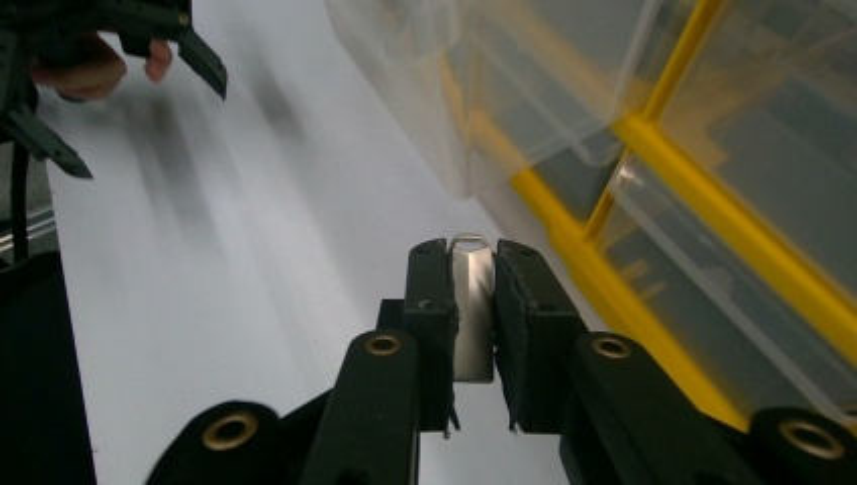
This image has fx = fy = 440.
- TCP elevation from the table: 15 cm.
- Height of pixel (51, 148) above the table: 9 cm.
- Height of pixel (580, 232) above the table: 3 cm.
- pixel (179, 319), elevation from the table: 0 cm.
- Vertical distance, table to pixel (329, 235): 0 cm.
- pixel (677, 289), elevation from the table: 6 cm.
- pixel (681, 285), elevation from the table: 6 cm.
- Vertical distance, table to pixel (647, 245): 6 cm.
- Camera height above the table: 26 cm.
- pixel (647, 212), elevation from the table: 10 cm.
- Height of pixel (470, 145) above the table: 12 cm.
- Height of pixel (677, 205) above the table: 10 cm.
